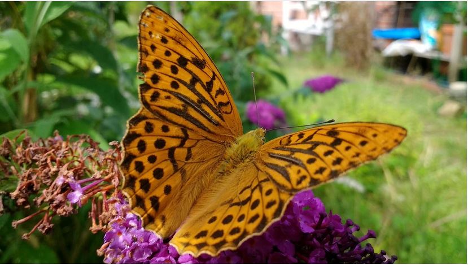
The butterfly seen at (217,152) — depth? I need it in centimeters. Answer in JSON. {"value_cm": 14.8}
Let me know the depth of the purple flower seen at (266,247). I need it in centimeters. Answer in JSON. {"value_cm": 13.2}
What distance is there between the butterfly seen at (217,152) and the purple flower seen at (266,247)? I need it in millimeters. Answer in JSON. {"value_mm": 29}
